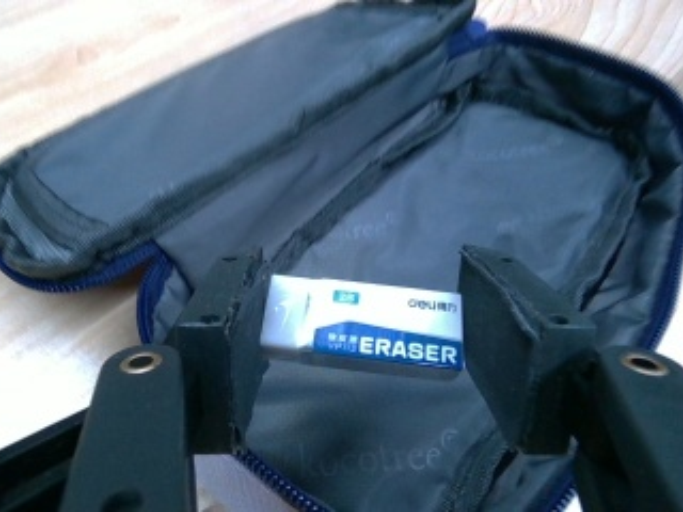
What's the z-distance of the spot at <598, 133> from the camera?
Approximately 0.215 m.
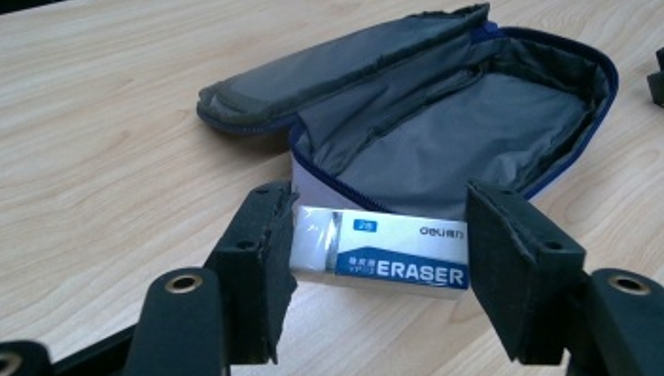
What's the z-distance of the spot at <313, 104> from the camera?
Approximately 0.236 m.
